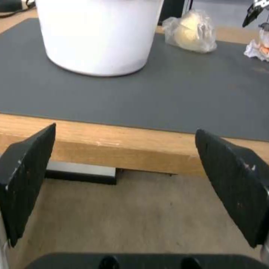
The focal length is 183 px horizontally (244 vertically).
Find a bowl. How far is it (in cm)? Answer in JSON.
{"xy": [98, 36], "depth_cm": 23.7}
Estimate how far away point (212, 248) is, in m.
0.960
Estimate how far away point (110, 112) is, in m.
0.213
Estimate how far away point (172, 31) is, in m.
0.432
